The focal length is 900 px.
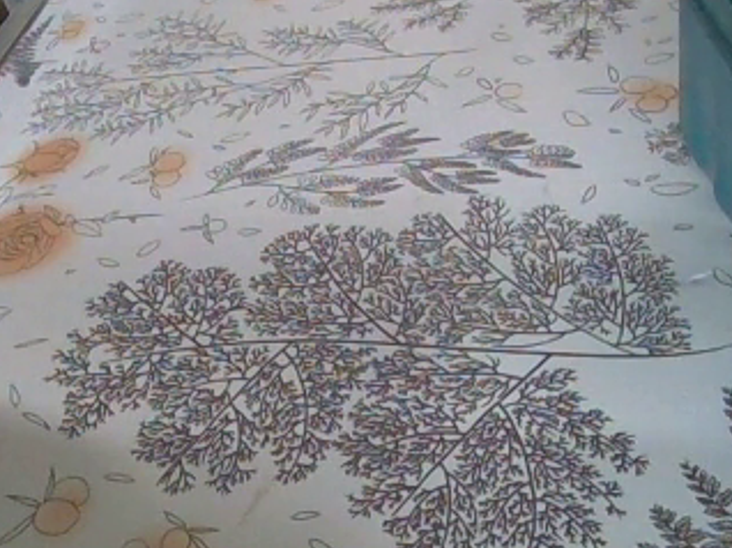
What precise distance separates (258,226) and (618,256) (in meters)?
0.096

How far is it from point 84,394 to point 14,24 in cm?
25.3

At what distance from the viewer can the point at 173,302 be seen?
23.8cm

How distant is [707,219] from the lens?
23.0cm

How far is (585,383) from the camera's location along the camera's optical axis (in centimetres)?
20.2

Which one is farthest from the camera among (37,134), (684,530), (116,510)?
(37,134)

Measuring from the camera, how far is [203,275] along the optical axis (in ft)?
0.798

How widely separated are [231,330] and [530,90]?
0.391 feet

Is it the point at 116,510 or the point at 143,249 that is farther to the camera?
the point at 143,249

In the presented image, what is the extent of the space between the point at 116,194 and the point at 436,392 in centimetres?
12.6

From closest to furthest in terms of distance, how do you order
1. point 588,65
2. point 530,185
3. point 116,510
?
point 116,510 < point 530,185 < point 588,65

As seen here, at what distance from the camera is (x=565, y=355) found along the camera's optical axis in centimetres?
20.8

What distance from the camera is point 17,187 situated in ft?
0.931

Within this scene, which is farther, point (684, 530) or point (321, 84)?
point (321, 84)

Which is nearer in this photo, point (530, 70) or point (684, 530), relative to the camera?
point (684, 530)

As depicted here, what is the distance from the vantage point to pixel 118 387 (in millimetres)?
220

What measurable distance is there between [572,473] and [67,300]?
0.141 meters

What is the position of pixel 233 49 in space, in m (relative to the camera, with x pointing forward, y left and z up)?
(0.319, 0.048, 0.080)

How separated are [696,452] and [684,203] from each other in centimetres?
7.3

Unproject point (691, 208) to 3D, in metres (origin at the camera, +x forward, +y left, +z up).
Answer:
(0.233, -0.082, 0.017)

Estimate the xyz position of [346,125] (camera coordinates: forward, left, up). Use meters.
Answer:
(0.278, 0.007, 0.046)

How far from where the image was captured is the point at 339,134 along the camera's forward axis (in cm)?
27.5

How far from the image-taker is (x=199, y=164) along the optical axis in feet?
0.906
